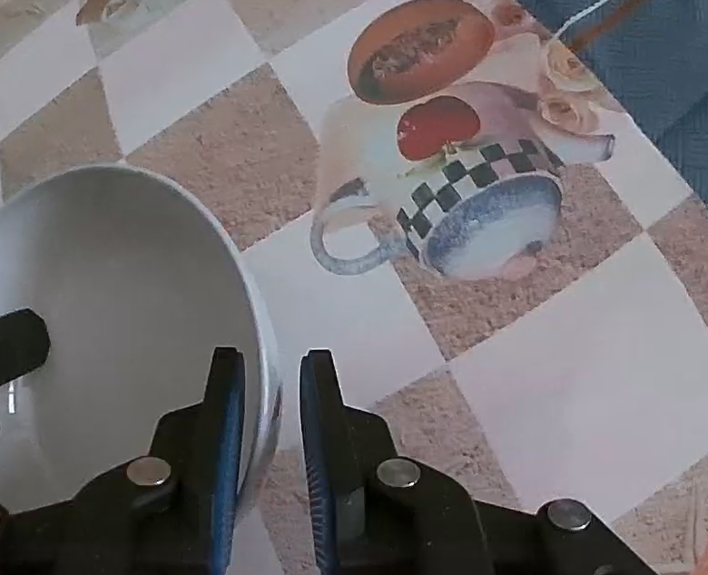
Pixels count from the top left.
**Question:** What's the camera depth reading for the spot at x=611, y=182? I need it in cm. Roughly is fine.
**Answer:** about 15 centimeters

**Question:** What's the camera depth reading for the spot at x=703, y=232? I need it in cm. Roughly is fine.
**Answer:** about 14 centimeters

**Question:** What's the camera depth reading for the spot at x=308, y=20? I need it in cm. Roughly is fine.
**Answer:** about 19 centimeters

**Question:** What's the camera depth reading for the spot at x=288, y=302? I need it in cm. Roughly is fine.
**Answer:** about 17 centimeters

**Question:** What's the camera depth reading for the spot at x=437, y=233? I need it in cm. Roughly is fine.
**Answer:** about 16 centimeters

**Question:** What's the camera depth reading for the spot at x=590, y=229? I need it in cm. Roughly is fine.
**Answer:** about 15 centimeters

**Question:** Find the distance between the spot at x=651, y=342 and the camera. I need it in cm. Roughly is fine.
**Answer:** about 13 centimeters

